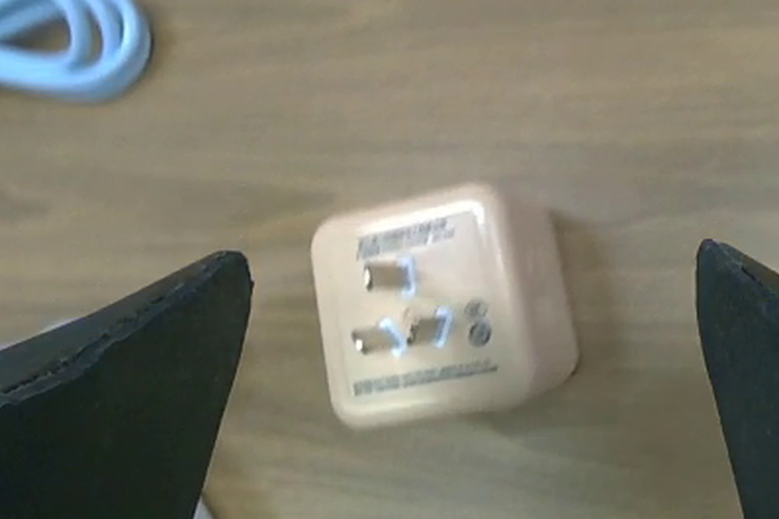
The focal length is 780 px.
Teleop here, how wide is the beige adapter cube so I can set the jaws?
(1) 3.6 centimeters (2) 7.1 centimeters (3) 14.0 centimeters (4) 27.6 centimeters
2
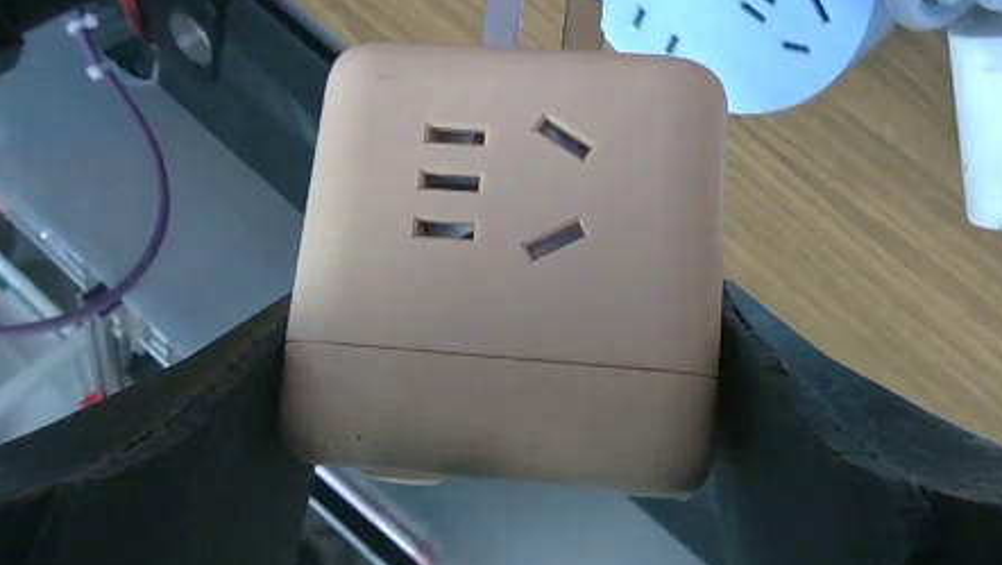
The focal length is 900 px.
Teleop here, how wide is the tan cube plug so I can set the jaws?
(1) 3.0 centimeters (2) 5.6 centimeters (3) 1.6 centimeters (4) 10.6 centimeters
2
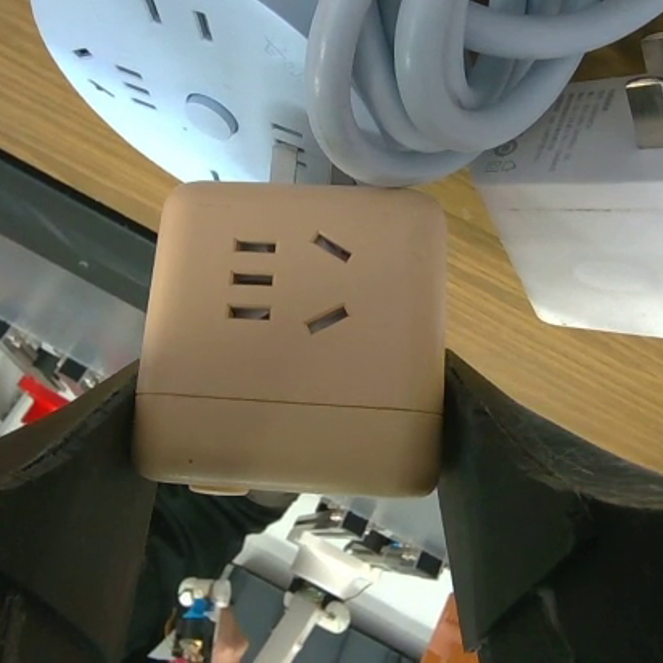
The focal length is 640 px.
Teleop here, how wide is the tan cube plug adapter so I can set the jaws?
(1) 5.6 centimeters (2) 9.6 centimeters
1
